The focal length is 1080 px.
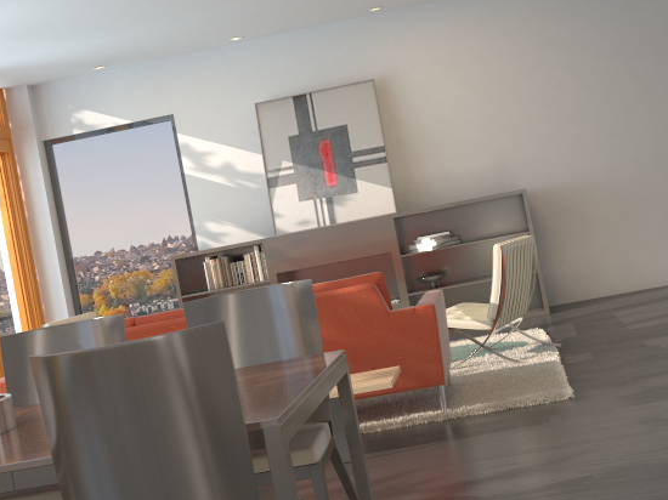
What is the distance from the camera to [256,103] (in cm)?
1060

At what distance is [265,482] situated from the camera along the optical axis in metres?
3.39

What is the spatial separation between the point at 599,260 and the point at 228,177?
147 inches

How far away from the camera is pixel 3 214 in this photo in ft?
35.1

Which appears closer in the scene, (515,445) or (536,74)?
(515,445)

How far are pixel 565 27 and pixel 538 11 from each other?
0.99 ft

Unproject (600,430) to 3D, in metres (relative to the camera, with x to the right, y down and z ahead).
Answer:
(1.21, 0.82, 4.91)

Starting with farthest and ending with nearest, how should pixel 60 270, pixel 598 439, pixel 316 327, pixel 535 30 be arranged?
pixel 60 270 → pixel 535 30 → pixel 598 439 → pixel 316 327

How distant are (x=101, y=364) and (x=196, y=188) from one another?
338 inches

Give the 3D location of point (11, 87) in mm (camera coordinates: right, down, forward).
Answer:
(-3270, -1649, 10959)

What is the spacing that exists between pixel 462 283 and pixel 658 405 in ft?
15.9

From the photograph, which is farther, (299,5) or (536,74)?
(536,74)

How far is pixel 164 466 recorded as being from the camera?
2.43m

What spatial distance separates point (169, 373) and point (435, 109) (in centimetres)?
837

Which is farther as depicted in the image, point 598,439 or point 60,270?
point 60,270

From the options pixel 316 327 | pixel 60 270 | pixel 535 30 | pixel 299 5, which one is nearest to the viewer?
pixel 316 327

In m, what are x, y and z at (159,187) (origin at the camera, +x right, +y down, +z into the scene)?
(-1.77, -0.64, 11.01)

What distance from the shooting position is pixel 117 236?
36.4 feet

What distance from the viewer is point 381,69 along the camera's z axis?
10551 mm

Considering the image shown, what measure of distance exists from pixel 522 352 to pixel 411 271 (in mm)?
3139

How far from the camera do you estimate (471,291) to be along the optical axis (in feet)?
34.0

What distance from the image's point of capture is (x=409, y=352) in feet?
19.1

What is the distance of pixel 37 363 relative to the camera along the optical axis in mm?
2501
